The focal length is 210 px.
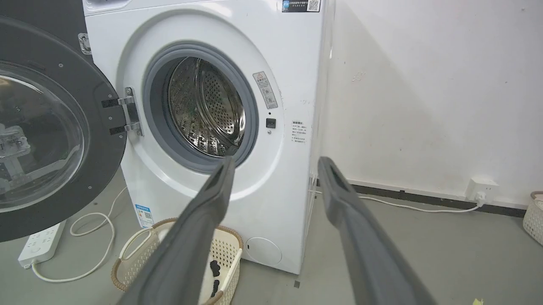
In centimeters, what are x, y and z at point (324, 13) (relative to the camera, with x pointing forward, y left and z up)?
(35.2, -9.2, 23.5)

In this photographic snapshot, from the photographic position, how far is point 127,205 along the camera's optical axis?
95.3 centimetres

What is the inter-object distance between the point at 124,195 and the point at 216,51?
94.5 cm

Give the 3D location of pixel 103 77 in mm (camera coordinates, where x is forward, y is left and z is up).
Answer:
(504, 413, 182)

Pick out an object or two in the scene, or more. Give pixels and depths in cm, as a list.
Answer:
- machine (289, 63): 39.6 cm
- power strip (40, 243): 69.8 cm

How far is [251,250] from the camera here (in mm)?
632

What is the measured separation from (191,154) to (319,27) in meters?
0.49

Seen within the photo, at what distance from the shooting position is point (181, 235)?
6.8 cm

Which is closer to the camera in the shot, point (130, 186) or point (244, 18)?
point (244, 18)

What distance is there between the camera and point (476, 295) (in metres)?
0.56

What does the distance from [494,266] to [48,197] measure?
128.3 cm

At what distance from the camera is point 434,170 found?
0.89 m

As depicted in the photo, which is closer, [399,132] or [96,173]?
[96,173]

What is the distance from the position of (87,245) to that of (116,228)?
0.338 ft

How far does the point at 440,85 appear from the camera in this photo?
77.1 centimetres

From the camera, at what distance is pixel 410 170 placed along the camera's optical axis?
92.0 cm

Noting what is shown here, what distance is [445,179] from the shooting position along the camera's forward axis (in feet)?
2.92

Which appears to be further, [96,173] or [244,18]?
[96,173]
